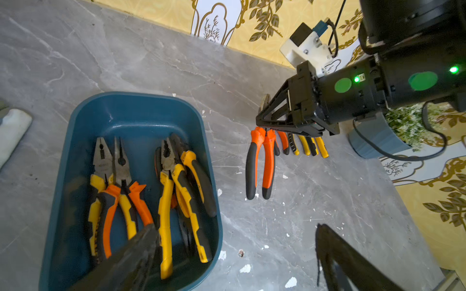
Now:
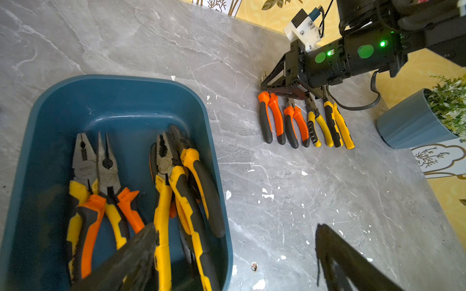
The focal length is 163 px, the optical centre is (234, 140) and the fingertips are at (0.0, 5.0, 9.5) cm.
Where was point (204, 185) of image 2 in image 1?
[201, 178]
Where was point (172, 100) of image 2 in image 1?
[174, 113]
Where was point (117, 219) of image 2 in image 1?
[128, 206]
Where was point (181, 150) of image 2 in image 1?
[181, 152]
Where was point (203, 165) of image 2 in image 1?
[200, 164]
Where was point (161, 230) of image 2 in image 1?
[165, 215]
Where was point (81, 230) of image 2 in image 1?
[102, 211]
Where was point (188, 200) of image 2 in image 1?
[187, 189]
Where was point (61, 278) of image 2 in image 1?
[82, 252]
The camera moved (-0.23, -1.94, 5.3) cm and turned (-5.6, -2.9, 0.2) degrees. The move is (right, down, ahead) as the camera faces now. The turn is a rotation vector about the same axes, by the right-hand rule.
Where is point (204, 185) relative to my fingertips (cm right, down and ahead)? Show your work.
Same point in image 1: (201, 178)
Lens distortion: small
Without the rotation = (201, 178) rotated by (5.6, 2.9, -0.2) degrees = (210, 161)
Parallax in y = 161 - 185 = -24 px
Pixels from centre = 161 - 140 = 21 px
Depth = (focal length · move down - pixels from centre · move ahead) / parallax = (163 · (-1.94) - 21 · 5.3) / (-24) = (-316.22 - 111.3) / (-24) = -427.52 / (-24) = 17.8 cm
Right of the camera ≈ -3.3 cm
Down from the camera ≈ 4.6 cm
From the fingertips = (right, down, depth) - fingertips = (-3.3, 4.6, 17.8) - (0.0, 5.0, 9.5) = (-3.3, -0.4, 8.3) cm
Would closing now pinch that exact spot? no
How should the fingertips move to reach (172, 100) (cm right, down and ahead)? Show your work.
Same point in image 1: (174, 113)
Lens distortion: small
Without the rotation = (174, 113) rotated by (5.6, 2.9, -0.2) degrees = (182, 97)
Parallax in x = 182 - 172 = 10 px
Pixels from centre = 182 - 234 = -52 px
Depth = (focal length · move right - pixels from centre · move ahead) / parallax = (163 · (-0.23) - (-52) · 5.3) / 10 = (-37.49 - (-275.6)) / 10 = 238.11 / 10 = 23.8 cm
Right of the camera ≈ -9.1 cm
Down from the camera ≈ -5.5 cm
From the fingertips = (right, down, depth) - fingertips = (-9.1, -5.5, 23.8) - (0.0, 5.0, 9.5) = (-9.1, -10.5, 14.3) cm
Would closing now pinch that exact spot? no
